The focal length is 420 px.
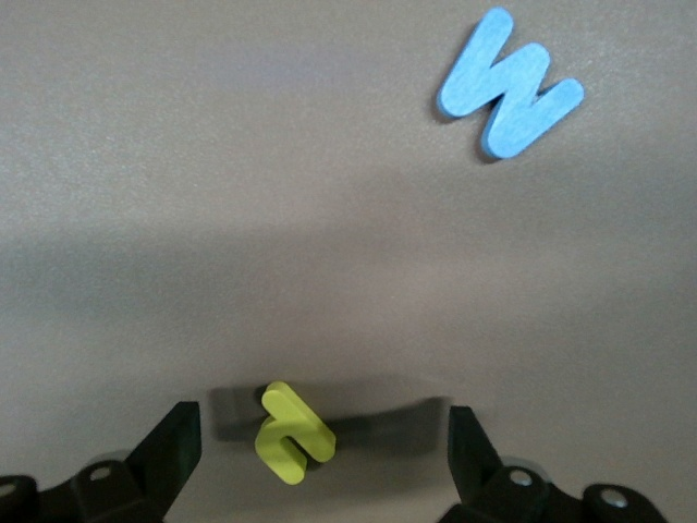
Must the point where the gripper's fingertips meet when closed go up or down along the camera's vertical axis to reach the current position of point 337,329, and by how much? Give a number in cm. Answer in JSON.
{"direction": "up", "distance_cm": 4.0}

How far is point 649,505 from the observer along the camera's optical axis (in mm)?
95

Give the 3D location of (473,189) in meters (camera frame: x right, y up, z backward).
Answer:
(0.039, 0.025, -0.137)

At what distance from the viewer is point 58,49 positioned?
12.8 centimetres

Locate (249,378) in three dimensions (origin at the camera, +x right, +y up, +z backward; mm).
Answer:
(-36, -40, -149)

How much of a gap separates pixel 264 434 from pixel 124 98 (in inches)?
4.69

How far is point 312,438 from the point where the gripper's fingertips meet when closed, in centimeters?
1.9

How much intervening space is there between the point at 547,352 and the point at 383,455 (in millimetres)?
70

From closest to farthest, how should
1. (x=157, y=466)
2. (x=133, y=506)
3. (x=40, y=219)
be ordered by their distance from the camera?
(x=133, y=506) < (x=157, y=466) < (x=40, y=219)

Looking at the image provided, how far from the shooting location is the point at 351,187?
137 mm

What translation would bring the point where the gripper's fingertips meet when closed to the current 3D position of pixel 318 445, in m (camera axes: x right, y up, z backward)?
(-0.001, 0.000, 0.018)

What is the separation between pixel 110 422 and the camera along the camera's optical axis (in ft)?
0.500

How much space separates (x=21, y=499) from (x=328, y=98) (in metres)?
0.129

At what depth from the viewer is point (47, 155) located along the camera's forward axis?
134 millimetres

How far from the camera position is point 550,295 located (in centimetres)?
14.4

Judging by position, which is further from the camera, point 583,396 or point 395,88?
point 583,396

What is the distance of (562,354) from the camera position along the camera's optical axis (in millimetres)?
149

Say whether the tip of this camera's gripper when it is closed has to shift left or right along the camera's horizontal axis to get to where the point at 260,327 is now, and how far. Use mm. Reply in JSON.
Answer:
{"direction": "left", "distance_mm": 21}

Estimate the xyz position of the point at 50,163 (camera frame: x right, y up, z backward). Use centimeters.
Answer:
(-9.7, 3.3, -13.5)

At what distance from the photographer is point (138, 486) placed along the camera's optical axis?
0.108 m

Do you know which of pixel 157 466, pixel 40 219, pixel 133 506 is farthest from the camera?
pixel 40 219

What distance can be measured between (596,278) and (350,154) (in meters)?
0.093

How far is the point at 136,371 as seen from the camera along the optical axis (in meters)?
0.149

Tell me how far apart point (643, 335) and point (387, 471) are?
104 millimetres

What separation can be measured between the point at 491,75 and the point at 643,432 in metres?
0.139

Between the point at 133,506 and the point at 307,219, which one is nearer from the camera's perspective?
the point at 133,506

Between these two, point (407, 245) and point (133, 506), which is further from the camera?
point (407, 245)
